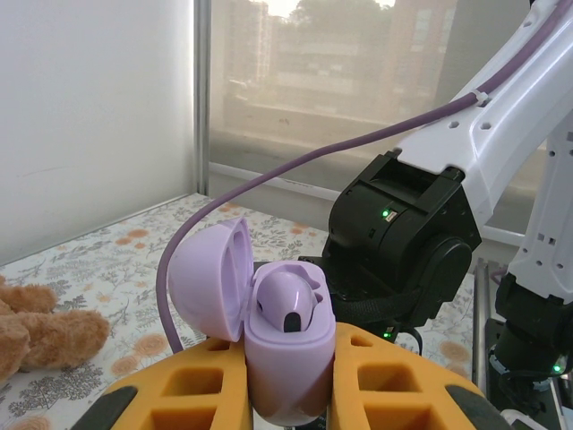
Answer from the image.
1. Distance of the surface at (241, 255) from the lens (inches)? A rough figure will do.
3
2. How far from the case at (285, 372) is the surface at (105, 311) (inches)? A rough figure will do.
20
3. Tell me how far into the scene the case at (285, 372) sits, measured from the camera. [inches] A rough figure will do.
3
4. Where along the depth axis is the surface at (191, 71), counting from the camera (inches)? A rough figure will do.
36
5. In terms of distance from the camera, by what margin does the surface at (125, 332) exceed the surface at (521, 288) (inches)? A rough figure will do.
3
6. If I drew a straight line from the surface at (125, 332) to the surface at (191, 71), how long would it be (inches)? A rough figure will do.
27
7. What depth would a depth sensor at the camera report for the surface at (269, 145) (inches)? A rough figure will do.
37
